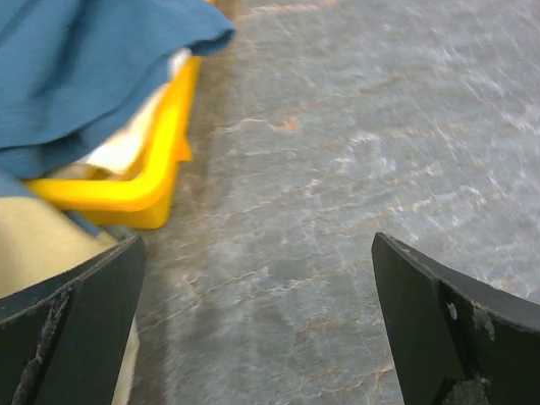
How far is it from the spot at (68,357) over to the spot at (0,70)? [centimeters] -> Around 16.6 cm.
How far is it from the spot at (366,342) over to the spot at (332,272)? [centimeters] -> Around 4.3 cm.
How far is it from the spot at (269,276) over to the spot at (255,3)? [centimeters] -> Around 27.7 cm.
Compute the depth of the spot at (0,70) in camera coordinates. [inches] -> Somewhere near 7.5 in.
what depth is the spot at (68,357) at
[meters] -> Maybe 0.091 m.
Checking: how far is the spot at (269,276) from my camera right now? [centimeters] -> 23.9 cm.
